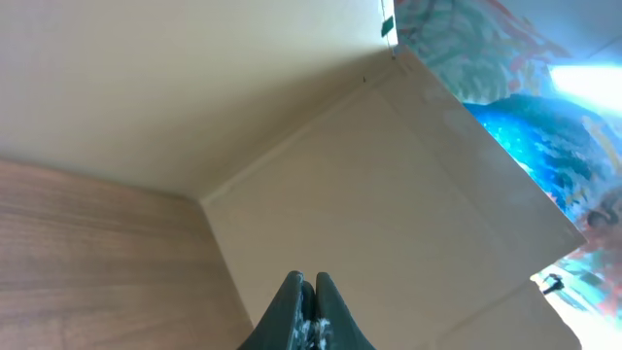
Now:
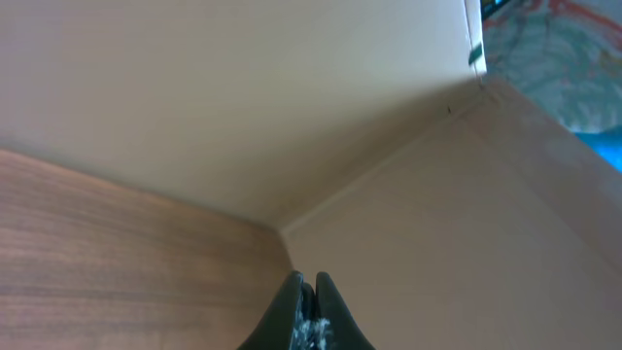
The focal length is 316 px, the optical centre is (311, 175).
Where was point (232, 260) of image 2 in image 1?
[146, 234]
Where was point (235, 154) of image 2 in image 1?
[142, 121]
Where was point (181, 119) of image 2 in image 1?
[69, 80]
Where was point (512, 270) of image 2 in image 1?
[414, 226]
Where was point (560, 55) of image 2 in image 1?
[462, 32]
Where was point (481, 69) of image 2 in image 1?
[393, 41]
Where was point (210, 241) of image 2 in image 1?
[119, 217]
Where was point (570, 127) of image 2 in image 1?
[466, 99]
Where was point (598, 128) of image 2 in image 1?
[487, 100]
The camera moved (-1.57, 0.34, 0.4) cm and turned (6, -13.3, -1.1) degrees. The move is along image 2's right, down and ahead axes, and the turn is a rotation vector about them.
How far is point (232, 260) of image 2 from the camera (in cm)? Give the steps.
In image 1: (146, 234)
Lens distortion: small
Corrected for the turn = (146, 234) rotated by (-6, 13.3, 1.1) degrees = (227, 260)
Parallax in x = 227 − 232 = -5 px, too small to triangulate
Estimated depth ≈ 76.5 cm
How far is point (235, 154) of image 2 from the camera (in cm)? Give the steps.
In image 1: (142, 121)
Lens distortion: small
Corrected for the turn = (142, 121) rotated by (-6, 13.3, 1.1) degrees = (229, 156)
Parallax in x = 229 − 235 = -6 px, too small to triangulate
Estimated depth ≈ 70.6 cm
